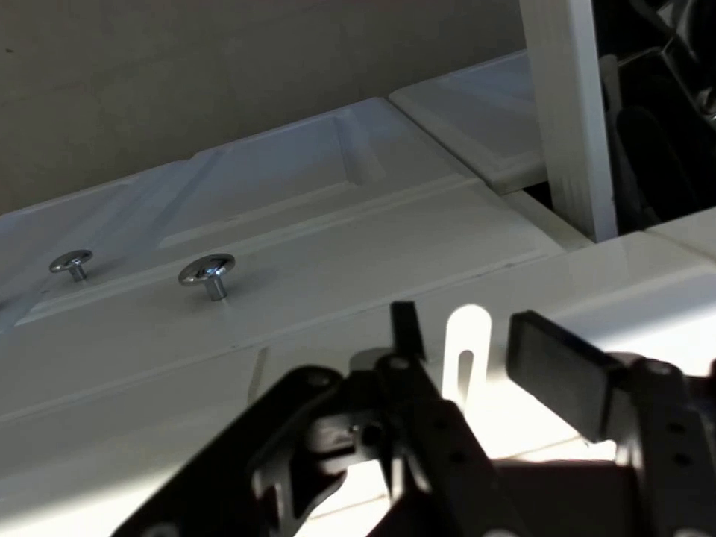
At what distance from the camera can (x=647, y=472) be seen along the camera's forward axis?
0.080 metres

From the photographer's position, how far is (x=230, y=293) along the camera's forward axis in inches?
11.63

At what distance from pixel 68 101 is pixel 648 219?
98.0 cm

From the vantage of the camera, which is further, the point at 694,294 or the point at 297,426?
the point at 694,294

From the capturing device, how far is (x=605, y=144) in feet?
0.814

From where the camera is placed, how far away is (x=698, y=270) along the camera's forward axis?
169mm

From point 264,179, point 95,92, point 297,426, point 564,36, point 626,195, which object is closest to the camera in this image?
point 297,426

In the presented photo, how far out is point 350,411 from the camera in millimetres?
112

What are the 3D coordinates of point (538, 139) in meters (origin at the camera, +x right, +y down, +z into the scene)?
(0.130, -0.093, 0.393)

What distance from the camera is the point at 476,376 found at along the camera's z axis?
6.34 inches

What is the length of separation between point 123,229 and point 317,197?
0.729 ft

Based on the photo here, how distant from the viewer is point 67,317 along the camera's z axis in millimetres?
340

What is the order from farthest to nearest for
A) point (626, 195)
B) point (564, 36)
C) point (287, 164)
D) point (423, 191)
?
point (287, 164)
point (423, 191)
point (626, 195)
point (564, 36)

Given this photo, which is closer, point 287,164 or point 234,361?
point 234,361

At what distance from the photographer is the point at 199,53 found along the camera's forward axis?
37.15 inches

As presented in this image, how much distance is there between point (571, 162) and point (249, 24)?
2.635 ft

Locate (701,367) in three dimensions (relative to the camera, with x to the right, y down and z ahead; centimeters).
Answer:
(10.8, 3.1, 17.0)

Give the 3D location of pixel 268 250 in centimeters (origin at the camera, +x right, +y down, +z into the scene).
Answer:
(-5.6, -1.1, 34.5)

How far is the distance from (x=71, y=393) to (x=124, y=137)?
85.1 cm

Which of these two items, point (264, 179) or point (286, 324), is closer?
point (286, 324)

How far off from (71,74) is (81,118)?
0.072 m

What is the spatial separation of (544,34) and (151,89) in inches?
33.50

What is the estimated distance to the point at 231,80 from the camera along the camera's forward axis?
0.959 meters
